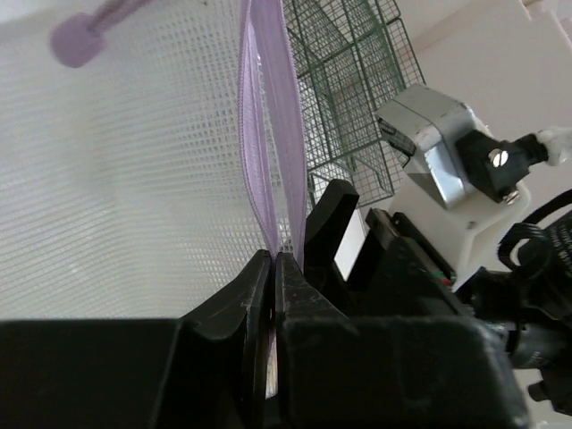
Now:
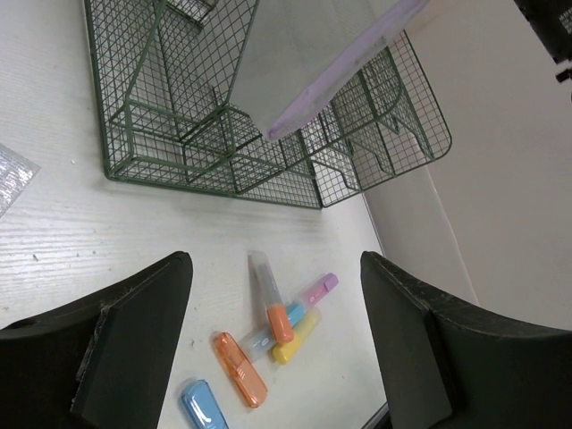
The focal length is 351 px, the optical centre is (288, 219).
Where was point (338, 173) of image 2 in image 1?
hidden
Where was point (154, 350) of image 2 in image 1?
on the gripper
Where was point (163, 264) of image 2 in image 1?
on the gripper
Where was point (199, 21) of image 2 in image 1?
hidden
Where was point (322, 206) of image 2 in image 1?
hidden
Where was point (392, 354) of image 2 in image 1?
on the gripper
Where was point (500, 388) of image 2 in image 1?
on the gripper
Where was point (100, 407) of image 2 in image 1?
on the gripper
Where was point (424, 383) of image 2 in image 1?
on the gripper
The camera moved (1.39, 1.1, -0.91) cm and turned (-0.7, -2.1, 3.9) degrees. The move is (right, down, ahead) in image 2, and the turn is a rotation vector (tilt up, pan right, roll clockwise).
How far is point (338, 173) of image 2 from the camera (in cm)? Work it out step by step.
Same point in image 1: hidden, so can't triangulate
Estimated depth ≈ 77.0 cm
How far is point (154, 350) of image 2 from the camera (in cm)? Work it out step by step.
Same point in image 1: it moves with the camera, so can't triangulate
Estimated depth ≈ 10.8 cm
